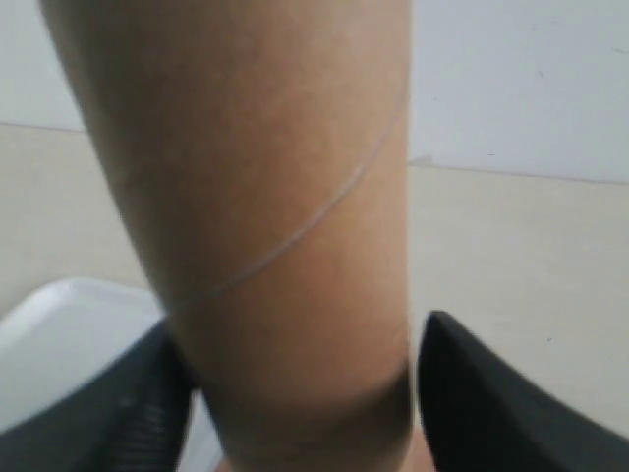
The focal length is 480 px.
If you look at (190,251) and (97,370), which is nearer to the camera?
(190,251)

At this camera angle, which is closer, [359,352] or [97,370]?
[359,352]

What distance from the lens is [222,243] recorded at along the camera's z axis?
0.222 ft

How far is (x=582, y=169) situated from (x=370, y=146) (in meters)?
0.400

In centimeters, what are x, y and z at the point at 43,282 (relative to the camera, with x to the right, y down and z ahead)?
(-21.1, 5.3, 38.3)

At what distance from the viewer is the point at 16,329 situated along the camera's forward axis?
0.335m

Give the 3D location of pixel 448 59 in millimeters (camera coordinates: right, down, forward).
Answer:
(107, -123, 385)

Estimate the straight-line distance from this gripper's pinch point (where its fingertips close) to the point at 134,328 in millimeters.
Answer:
241

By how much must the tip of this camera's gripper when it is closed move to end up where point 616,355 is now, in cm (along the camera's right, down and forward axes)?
(16.7, 4.5, 14.9)

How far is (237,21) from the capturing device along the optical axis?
5.1 centimetres

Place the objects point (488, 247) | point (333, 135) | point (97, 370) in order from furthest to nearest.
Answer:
point (488, 247), point (97, 370), point (333, 135)

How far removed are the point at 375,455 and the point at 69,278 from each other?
1.106 ft

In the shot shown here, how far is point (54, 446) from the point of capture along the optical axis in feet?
0.207

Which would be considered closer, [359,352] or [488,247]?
[359,352]

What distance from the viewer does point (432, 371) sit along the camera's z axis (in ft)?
0.346

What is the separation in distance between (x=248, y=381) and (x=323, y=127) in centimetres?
4.9

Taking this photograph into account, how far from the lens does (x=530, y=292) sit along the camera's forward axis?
0.314 m

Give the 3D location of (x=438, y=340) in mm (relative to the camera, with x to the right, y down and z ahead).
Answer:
(26, 26, 102)

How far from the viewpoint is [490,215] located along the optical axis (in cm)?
38.2

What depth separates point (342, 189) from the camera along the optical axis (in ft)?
0.219

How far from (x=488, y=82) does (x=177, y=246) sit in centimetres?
36.9

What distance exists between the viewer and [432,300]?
1.042 feet

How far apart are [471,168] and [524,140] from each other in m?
0.051

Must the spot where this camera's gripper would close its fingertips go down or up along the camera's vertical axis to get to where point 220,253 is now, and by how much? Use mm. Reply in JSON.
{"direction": "up", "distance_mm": 27}

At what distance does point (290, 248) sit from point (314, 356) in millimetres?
23

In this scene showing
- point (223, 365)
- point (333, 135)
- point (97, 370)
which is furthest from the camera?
point (97, 370)

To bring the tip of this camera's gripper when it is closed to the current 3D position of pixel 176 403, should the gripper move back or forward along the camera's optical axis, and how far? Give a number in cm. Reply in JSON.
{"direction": "back", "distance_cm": 2.3}
